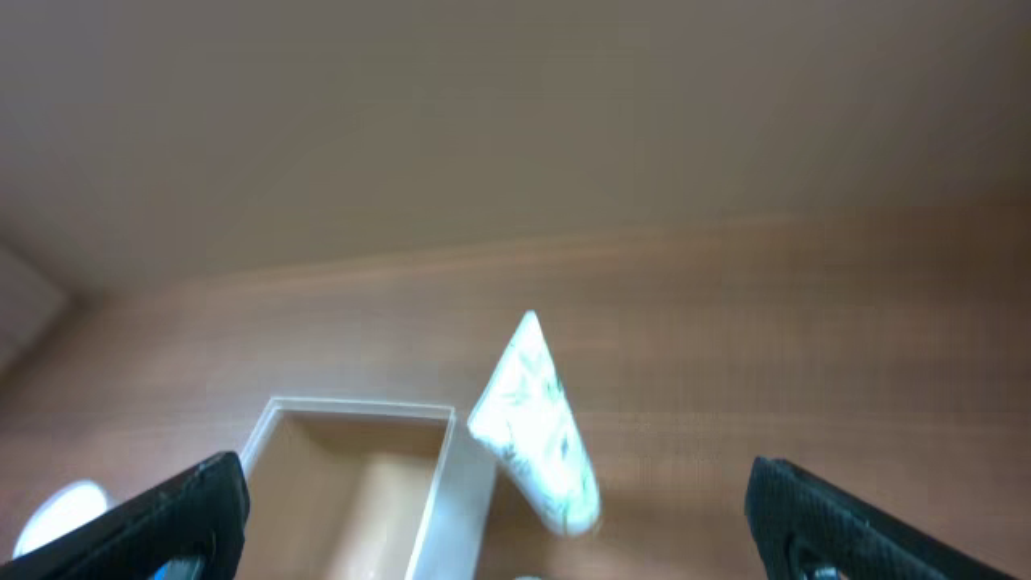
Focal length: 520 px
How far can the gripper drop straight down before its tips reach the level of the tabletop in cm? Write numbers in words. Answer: thirty-five centimetres
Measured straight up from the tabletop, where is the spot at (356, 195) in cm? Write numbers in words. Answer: twelve centimetres
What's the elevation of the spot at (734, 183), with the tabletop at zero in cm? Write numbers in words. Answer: six centimetres
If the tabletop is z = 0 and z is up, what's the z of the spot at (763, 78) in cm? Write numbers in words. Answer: seventeen centimetres
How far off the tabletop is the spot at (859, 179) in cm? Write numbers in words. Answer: four centimetres
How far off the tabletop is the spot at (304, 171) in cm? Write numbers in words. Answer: sixteen centimetres
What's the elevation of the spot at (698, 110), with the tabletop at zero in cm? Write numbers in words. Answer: fifteen centimetres
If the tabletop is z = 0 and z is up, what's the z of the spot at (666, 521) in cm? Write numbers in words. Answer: zero centimetres
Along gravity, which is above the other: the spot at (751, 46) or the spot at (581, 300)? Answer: the spot at (751, 46)
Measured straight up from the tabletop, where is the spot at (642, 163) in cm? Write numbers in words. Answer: ten centimetres
